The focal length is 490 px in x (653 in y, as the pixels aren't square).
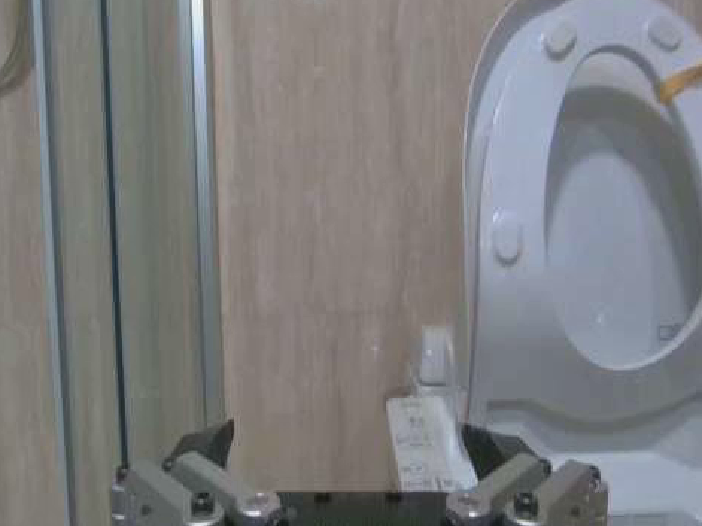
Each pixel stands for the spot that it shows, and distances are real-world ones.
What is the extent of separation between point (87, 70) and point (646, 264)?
732mm

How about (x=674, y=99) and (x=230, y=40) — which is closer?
(x=674, y=99)

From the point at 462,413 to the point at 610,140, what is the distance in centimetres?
36.2

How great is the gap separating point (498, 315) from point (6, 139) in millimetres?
920

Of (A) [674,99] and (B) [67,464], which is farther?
(A) [674,99]

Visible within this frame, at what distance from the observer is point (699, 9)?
3.147 feet

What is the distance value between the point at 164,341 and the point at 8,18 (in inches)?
22.46

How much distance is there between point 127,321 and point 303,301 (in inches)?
17.03

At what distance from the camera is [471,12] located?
96.5 cm

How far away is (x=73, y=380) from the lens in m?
0.468

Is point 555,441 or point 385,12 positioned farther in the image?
point 385,12

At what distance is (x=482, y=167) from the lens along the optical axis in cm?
61.8

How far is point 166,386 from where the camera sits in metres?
0.788

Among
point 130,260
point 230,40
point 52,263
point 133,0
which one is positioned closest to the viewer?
point 52,263

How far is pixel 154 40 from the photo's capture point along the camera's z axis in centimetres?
78.5

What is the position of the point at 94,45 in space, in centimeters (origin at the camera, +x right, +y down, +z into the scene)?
(-28.9, -18.3, 53.8)

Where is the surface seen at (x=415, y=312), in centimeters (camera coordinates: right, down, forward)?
(12.5, 7.5, 96.3)

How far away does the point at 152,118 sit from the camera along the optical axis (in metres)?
0.763

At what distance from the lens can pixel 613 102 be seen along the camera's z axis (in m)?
0.691

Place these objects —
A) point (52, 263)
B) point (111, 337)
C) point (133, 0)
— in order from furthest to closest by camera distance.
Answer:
point (133, 0)
point (111, 337)
point (52, 263)

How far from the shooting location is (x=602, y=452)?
24.68 inches

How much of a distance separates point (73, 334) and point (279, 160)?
535mm

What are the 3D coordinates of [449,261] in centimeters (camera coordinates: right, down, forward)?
(19.0, -0.1, 95.8)
